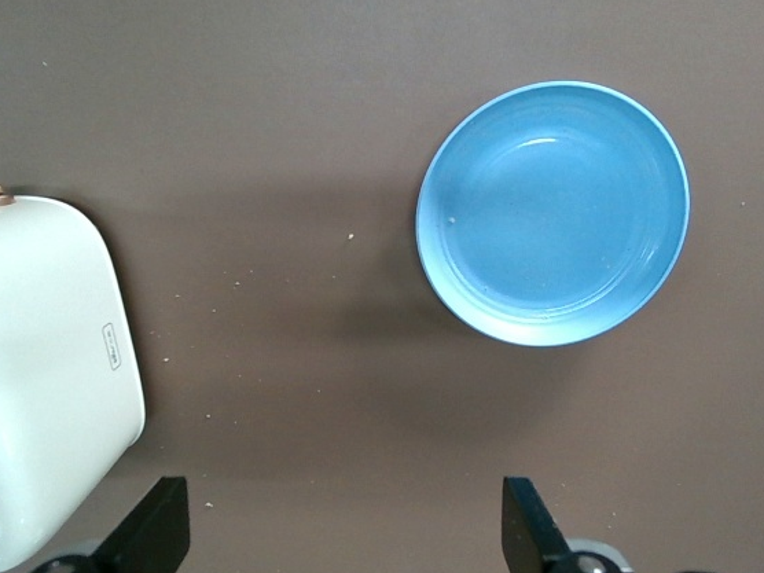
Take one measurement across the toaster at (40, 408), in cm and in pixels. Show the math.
Physical size: about 24.6 cm
Opposite edges: (40, 197), (40, 547)
Size in pixels = 547 - 197 = 350 px
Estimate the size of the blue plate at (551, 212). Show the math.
Physical size: about 19.7 cm
Opposite edges: (427, 276), (677, 151)
Size in pixels = sqrt((677 - 427)^2 + (276 - 151)^2) = 280 px
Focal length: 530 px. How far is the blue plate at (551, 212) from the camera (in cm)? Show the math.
Depth = focal length * physical size / size in pixels = 530 * 19.7 / 280 = 37.3 cm
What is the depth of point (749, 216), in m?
0.411
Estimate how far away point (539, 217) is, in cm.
41.0
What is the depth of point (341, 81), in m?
0.388
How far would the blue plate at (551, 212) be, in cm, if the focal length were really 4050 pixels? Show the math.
Depth = focal length * physical size / size in pixels = 4050 * 19.7 / 280 = 284.9 cm
